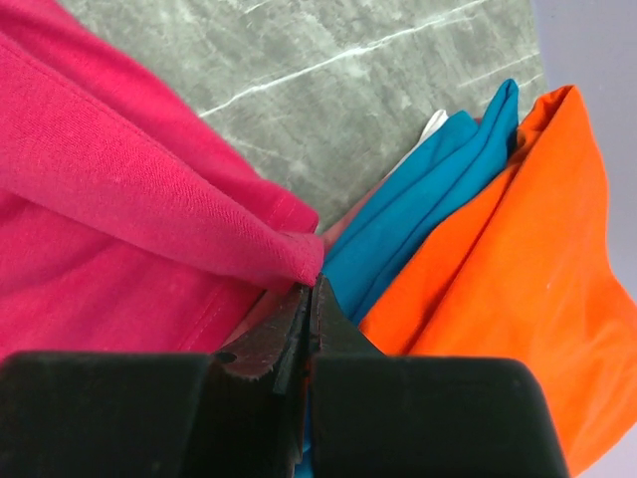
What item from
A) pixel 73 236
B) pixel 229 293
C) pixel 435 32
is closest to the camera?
pixel 73 236

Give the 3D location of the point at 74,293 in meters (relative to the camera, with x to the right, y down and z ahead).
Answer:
(-0.100, 0.022, 0.153)

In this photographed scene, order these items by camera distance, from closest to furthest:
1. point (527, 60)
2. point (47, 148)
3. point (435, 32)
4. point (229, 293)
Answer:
point (47, 148), point (229, 293), point (435, 32), point (527, 60)

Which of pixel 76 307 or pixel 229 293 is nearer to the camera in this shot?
pixel 76 307

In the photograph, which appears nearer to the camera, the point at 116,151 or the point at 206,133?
the point at 116,151

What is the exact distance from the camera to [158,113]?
152 millimetres

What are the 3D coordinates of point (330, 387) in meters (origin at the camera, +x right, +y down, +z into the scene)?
(0.000, 0.012, 0.032)

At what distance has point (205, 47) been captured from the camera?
0.531ft

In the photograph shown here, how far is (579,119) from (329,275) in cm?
15.2

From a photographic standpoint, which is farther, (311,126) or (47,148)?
(311,126)

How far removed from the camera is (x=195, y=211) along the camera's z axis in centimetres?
13.3

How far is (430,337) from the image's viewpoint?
0.511ft

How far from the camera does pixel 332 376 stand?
0.033 metres

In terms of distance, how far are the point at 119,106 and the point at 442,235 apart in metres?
0.139

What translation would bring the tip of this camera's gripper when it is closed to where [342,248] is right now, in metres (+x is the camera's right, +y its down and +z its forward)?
(0.013, -0.013, 0.030)

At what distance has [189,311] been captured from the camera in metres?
0.180

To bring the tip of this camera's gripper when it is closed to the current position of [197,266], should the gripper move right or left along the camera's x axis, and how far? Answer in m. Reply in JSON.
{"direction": "left", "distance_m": 0.046}

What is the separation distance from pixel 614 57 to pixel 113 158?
0.312 meters

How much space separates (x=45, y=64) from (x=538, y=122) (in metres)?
0.214

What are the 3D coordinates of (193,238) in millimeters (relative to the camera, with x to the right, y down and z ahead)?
(-47, 0, 139)

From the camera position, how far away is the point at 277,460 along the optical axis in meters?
0.068

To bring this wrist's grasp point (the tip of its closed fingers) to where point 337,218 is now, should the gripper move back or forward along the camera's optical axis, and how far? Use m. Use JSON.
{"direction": "forward", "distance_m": 0.072}

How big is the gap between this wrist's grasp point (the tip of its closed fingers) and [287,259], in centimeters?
1.5

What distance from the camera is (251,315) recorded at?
186mm

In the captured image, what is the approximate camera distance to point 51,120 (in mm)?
119

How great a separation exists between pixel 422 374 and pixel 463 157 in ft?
0.556

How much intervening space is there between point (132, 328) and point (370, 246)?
0.362ft
